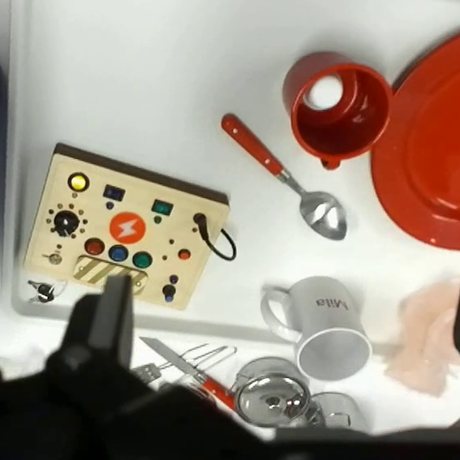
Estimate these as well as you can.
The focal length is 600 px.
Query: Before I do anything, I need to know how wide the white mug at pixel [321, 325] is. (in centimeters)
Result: 8.3 centimeters
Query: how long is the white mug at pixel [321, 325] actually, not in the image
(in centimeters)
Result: 12.0 centimeters
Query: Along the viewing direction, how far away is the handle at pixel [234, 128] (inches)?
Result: 24.1 inches
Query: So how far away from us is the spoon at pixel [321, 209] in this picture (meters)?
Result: 0.659 meters
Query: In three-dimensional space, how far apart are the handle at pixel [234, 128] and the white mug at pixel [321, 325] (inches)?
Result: 9.1 inches
